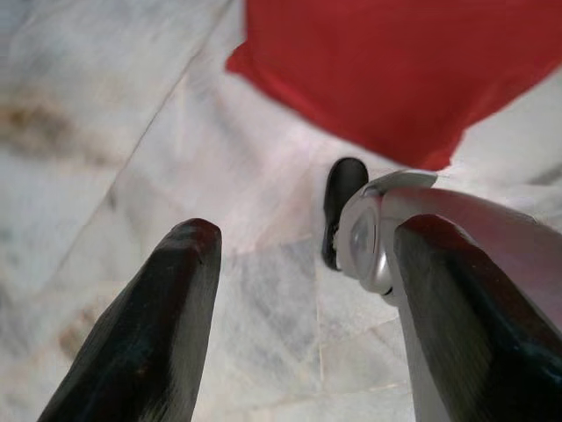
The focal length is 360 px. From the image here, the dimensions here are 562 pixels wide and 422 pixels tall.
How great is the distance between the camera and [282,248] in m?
0.626

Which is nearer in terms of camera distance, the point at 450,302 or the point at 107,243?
the point at 450,302

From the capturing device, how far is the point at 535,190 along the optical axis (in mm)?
578

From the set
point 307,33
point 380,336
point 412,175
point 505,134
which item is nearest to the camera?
point 412,175

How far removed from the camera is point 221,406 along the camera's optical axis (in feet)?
2.258

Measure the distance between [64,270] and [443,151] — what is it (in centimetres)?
68.8

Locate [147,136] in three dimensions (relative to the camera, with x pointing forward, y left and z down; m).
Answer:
(0.617, 0.235, -0.126)

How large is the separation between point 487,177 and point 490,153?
0.038m

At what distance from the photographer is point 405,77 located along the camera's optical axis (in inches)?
15.02

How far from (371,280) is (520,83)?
0.237 metres

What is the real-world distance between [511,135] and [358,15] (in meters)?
0.370

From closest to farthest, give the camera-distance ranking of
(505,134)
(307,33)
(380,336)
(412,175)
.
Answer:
(412,175)
(307,33)
(505,134)
(380,336)

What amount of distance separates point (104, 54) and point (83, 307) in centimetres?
46.2

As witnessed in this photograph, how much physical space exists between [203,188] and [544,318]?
23.42 inches

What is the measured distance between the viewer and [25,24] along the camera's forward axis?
60.0 centimetres

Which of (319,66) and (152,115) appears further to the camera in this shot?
(152,115)

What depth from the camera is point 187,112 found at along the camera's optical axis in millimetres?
604

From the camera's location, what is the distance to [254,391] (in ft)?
2.215

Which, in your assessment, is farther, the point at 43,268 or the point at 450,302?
the point at 43,268

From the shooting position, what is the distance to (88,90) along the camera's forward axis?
2.005ft

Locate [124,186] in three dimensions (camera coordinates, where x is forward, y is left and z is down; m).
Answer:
(0.635, 0.282, -0.040)

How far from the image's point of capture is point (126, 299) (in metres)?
0.062

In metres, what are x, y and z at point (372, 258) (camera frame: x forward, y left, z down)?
(0.266, -0.068, 0.037)
